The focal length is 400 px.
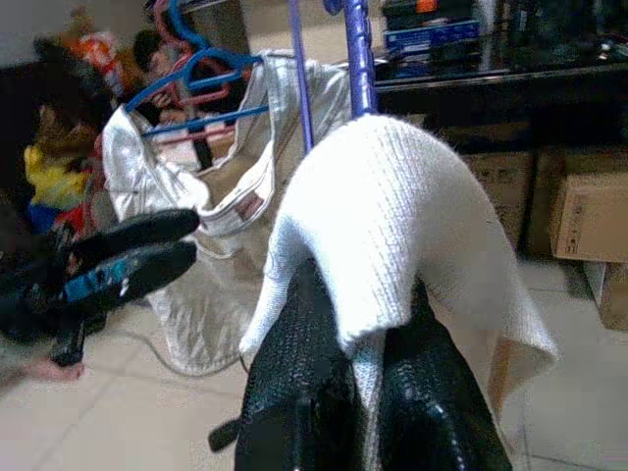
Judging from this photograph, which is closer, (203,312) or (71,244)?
(71,244)

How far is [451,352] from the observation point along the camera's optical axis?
61 mm

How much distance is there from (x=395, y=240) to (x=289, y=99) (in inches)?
18.03

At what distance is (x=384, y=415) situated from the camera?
59 millimetres

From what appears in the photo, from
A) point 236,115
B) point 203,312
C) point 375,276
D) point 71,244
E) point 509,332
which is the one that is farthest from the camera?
point 203,312

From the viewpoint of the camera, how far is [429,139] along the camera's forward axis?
2.98 inches

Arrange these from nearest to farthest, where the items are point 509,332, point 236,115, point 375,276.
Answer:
point 375,276
point 509,332
point 236,115

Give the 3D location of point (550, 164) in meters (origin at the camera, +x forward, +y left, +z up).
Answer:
(1.121, -0.679, 0.192)

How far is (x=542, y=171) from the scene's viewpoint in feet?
3.749

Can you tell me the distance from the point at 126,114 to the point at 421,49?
0.931 metres

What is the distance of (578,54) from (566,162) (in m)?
0.265

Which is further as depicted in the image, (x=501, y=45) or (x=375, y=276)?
(x=501, y=45)

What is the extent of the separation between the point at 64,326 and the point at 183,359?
0.566m

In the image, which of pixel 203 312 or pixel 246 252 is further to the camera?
pixel 203 312

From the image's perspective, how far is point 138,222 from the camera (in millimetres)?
254

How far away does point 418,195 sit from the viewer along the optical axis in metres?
0.067

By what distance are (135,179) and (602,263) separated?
44.94 inches

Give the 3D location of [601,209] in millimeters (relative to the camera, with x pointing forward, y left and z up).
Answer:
(904, -664, 51)

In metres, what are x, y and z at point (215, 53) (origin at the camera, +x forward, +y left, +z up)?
(0.483, 0.123, 0.220)

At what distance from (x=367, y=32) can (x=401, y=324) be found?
98 mm

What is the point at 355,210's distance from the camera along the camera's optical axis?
62 millimetres

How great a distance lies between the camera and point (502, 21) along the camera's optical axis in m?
1.091

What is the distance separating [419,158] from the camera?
0.070m
